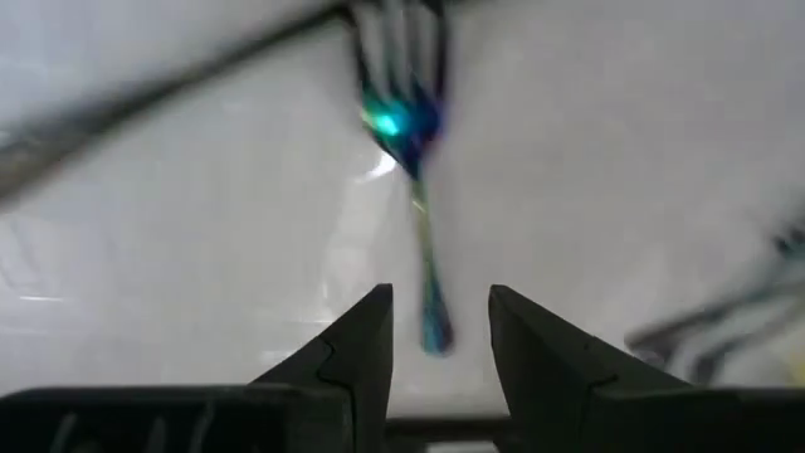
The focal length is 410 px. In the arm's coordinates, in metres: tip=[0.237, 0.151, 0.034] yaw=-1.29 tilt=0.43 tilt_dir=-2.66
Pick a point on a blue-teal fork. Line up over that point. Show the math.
Blue-teal fork: at (415, 189)
Spot straight below the gripper: (425, 205)
Error right in the image ≈ -0.003 m
Error up in the image ≈ 0.007 m
Image right, in the arm's axes = (cos(yaw), sin(yaw)) = (cos(-1.29), sin(-1.29)) = (0.277, -0.961)
Image up, in the arm's axes = (-sin(yaw), cos(yaw)) = (0.961, 0.277)
Move = error right × image right + error up × image up = -0.003 × (0.277, -0.961) + 0.007 × (0.961, 0.277) = (0.006, 0.005) m
Target = tip + move = (0.237, 0.151) + (0.006, 0.005) = (0.243, 0.156) m
Length of the move = √(0.006² + 0.005²) = 0.008 m
Lined up to begin with (within 0.02 m)? 0.008 < 0.02, so yes
